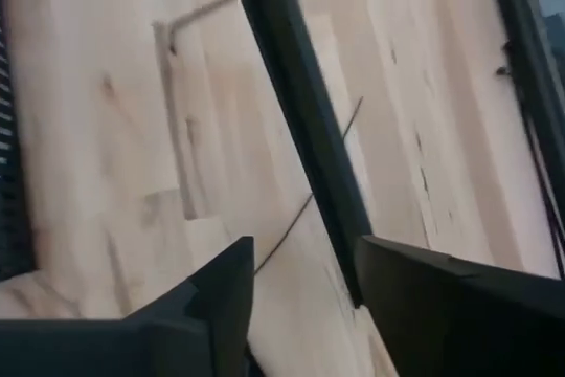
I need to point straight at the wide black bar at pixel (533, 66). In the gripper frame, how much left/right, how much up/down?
Shift 25.1 cm to the right and 5.4 cm up.
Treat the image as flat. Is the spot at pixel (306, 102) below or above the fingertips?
The spot at pixel (306, 102) appears above the fingertips in the image.
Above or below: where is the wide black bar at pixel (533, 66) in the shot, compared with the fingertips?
The wide black bar at pixel (533, 66) appears above the fingertips in the shot.
